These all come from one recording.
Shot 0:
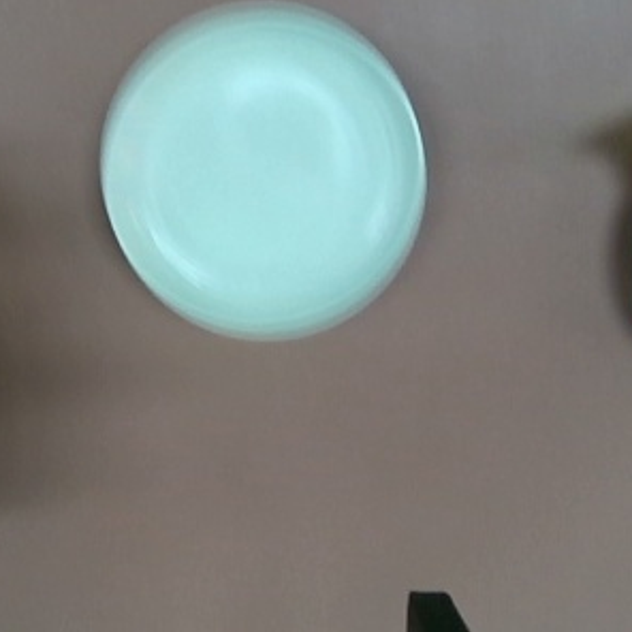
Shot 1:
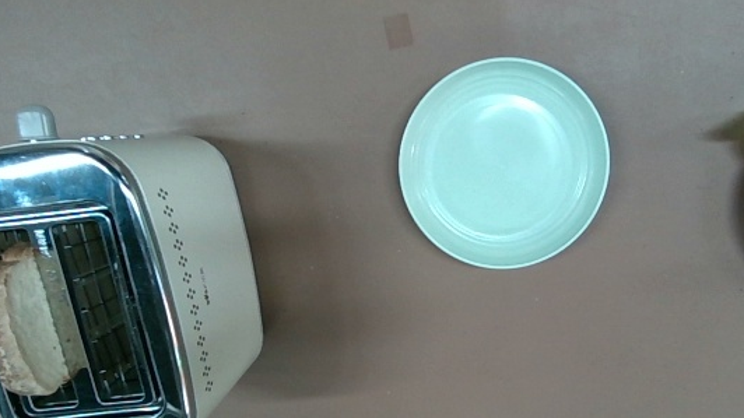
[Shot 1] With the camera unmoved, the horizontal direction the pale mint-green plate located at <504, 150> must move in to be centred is left.
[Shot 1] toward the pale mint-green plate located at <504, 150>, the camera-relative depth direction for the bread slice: farther
